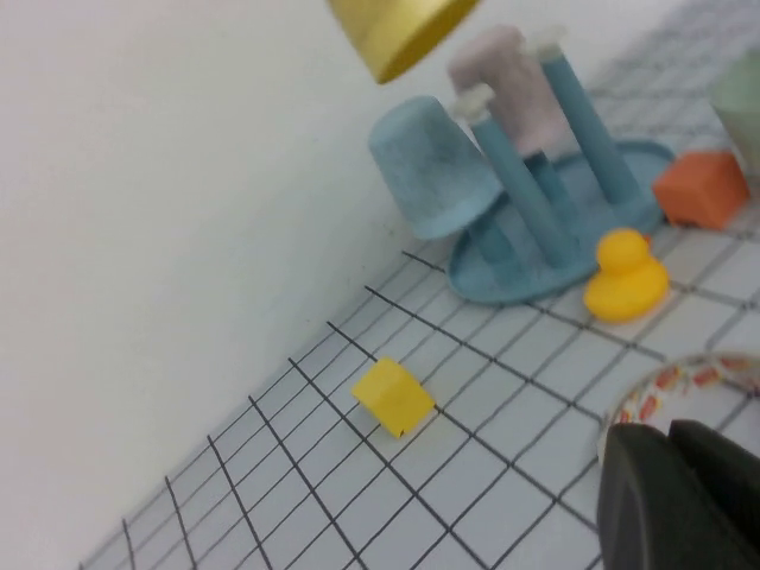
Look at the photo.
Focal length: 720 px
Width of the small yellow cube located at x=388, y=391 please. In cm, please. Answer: 4.7
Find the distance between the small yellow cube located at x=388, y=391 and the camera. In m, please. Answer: 0.461
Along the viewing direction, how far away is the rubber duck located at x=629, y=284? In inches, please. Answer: 16.6
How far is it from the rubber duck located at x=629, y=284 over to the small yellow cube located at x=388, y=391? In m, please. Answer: 0.160
